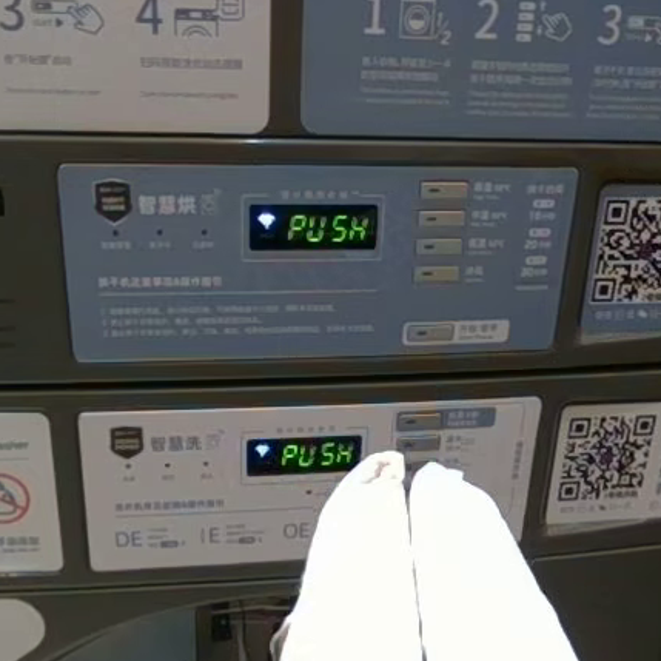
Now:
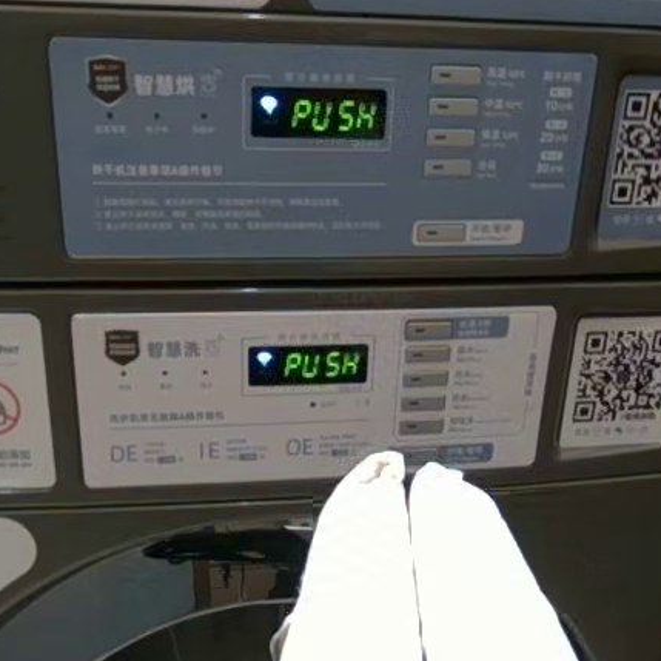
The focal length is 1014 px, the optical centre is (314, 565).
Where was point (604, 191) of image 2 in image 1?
[586, 290]
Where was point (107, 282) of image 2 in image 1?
[112, 383]
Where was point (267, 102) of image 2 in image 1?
[264, 218]
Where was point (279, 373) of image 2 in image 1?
[277, 463]
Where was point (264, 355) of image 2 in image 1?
[262, 447]
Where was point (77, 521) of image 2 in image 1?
[84, 601]
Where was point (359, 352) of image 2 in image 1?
[353, 442]
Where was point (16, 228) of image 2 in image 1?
[26, 336]
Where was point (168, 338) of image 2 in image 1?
[171, 433]
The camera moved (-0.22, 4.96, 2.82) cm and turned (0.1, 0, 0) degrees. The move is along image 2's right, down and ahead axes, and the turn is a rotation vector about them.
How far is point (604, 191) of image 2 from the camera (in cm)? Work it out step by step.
Same point in image 1: (586, 290)
Lens distortion: small
Without the rotation = (586, 290) rotated by (-0.1, 0, 0) degrees = (586, 292)
Disparity in y = 292 - 191 = 101 px
Pixels from centre = 292 - 565 = -273 px
Depth = (focal length * move down - pixels from centre * move ahead) / disparity = (1014 * 4.96 - (-273) * 2.82) / 101 = (5029.44 - (-769.86)) / 101 = 5799.3 / 101 = 57.4 cm
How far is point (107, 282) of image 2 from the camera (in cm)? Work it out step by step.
Same point in image 1: (112, 383)
Lens distortion: small
Without the rotation = (112, 383) rotated by (-0.1, 0, 0) degrees = (112, 385)
Disparity in y = 385 - 282 = 103 px
Pixels from centre = 385 - 565 = -180 px
Depth = (focal length * move down - pixels from centre * move ahead) / disparity = (1014 * 4.96 - (-180) * 2.82) / 103 = (5029.44 - (-507.6)) / 103 = 5537.04 / 103 = 53.8 cm
